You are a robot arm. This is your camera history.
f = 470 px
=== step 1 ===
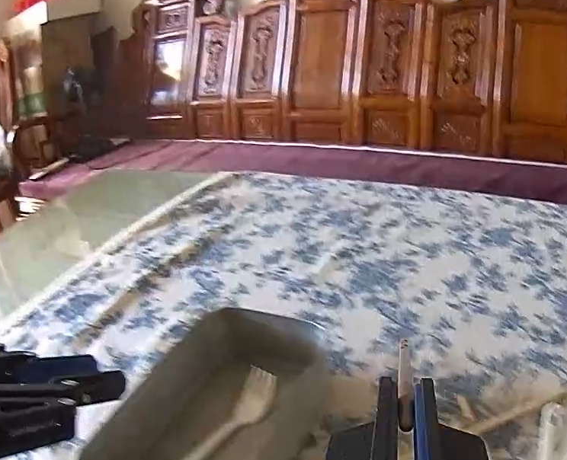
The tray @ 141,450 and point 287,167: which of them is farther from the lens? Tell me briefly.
I think point 287,167.

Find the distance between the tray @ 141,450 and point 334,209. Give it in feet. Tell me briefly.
It's about 1.6 feet.

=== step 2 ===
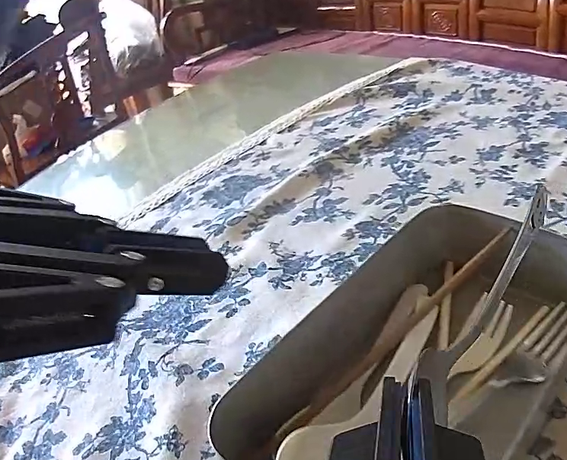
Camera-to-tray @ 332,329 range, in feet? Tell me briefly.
The camera is 0.8 feet from the tray @ 332,329.

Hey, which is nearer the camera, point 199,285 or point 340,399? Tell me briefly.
Point 199,285 is nearer.

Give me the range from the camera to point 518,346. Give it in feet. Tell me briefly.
Looks like 0.8 feet.

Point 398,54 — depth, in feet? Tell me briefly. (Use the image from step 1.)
4.5 feet from the camera.

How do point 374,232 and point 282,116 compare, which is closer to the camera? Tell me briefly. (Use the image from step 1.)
It's point 374,232.

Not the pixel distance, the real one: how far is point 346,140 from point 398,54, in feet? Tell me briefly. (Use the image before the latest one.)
Estimated: 1.1 feet.

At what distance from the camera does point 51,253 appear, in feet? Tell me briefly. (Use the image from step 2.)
About 0.4 feet.

